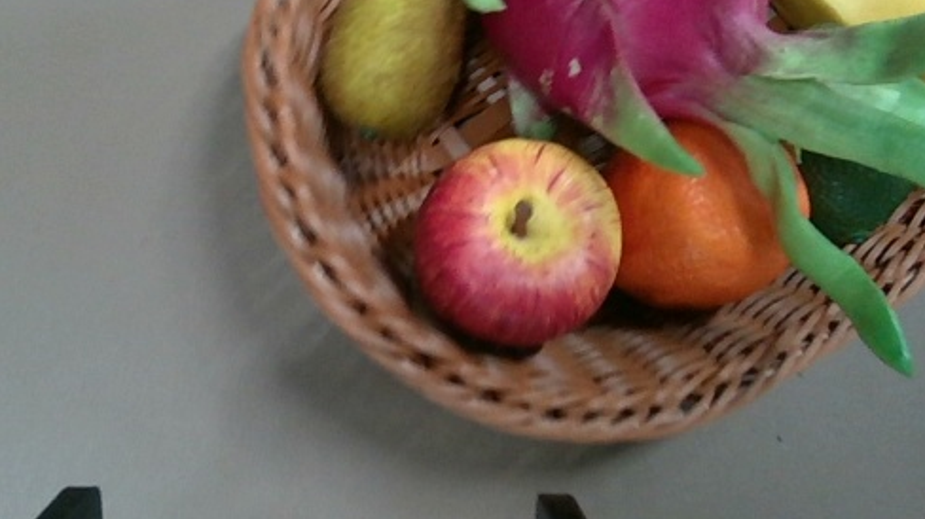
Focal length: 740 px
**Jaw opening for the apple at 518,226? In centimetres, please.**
The apple at 518,226: about 6.8 cm.

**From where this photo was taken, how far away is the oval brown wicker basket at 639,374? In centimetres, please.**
The camera is 26.2 cm from the oval brown wicker basket at 639,374.

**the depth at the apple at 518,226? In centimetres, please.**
Maybe 24.3 cm.

